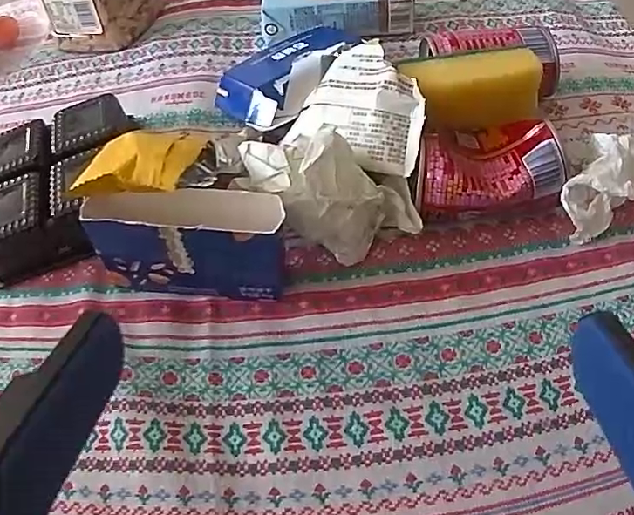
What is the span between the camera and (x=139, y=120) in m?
0.356

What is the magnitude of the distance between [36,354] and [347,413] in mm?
164

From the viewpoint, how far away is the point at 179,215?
230mm

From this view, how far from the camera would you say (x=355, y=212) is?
25.9cm

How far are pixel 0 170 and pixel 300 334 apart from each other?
213mm

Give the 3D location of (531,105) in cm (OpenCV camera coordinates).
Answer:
(12.7, -8.8, 29.1)

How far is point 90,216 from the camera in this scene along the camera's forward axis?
230mm

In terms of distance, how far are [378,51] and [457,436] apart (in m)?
0.206

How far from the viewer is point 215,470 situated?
8.66 inches

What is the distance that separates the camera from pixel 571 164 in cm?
30.9

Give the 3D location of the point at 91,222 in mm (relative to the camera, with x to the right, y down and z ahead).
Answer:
(-103, -13, 231)

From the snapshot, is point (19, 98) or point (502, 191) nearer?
point (502, 191)

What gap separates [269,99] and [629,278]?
240 millimetres

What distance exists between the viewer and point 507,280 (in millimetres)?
267

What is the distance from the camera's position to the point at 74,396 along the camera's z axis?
3.78 inches

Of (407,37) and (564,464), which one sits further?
(407,37)

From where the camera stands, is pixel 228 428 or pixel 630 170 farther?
pixel 630 170

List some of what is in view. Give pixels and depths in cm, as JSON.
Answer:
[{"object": "yellow sponge", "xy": [476, 84], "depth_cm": 27.5}, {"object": "torn blue box", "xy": [186, 245], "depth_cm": 23.9}, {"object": "yellow wrapper", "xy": [142, 159], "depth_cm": 23.5}, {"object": "printed paper bag", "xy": [370, 106], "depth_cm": 27.2}, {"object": "black tray", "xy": [38, 184], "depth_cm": 28.4}, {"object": "patterned tablecloth", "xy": [281, 446], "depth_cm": 22.7}]
